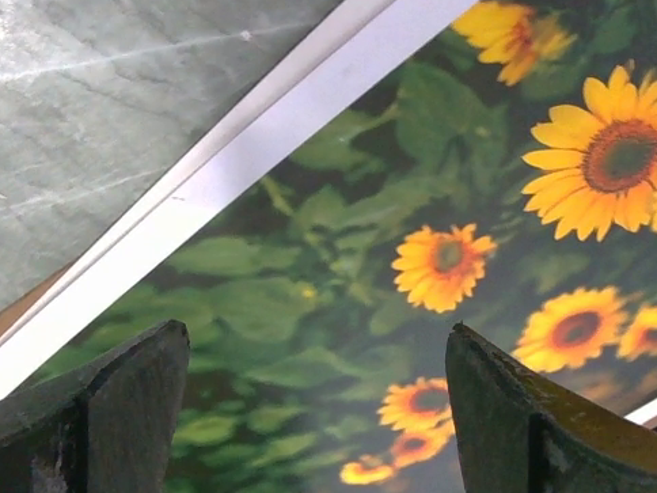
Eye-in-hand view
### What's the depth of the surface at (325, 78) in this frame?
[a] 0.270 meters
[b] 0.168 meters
b

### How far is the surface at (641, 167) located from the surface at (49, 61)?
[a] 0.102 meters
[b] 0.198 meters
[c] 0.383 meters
b

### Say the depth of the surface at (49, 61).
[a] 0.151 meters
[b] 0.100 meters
a

